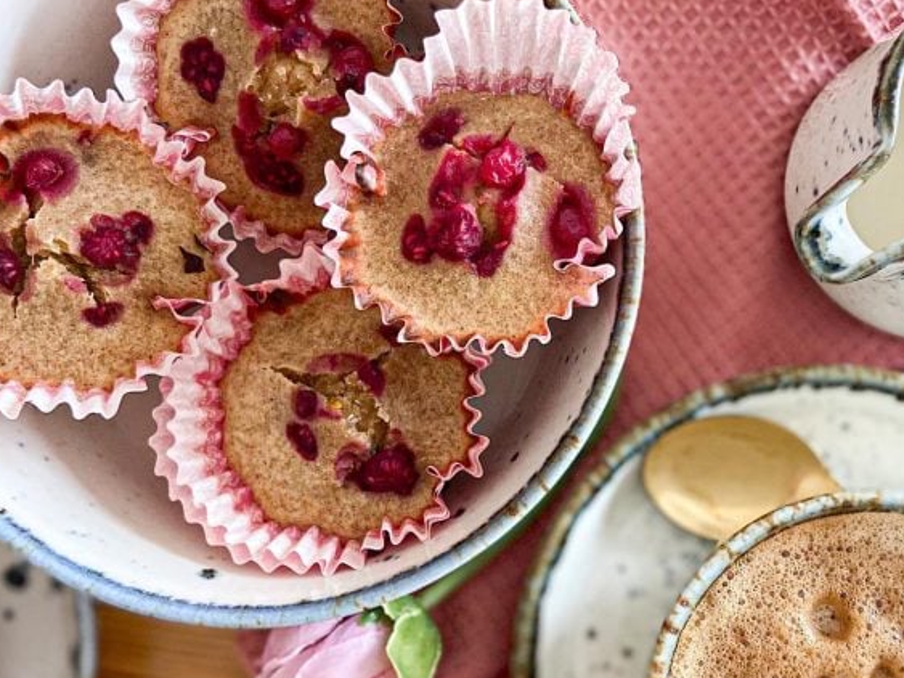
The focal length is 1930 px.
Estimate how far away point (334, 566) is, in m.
0.379
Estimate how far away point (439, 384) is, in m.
0.391
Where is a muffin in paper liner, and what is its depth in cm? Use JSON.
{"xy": [476, 175], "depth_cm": 37.3}
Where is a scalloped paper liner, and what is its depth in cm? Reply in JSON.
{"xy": [490, 68], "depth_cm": 37.7}
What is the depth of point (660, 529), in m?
0.425
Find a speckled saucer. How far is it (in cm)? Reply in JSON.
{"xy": [657, 559], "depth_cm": 42.6}
